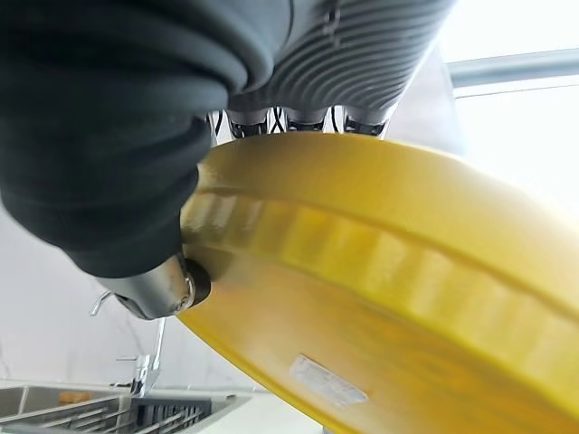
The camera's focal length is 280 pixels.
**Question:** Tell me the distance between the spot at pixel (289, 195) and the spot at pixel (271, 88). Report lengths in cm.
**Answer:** 3.2 cm

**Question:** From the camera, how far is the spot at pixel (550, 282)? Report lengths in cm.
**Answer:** 6.1 cm

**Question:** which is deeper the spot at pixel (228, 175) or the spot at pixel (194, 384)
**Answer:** the spot at pixel (194, 384)

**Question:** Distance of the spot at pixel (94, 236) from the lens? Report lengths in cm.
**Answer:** 5.8 cm

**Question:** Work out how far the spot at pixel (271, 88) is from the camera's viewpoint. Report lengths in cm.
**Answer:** 8.2 cm

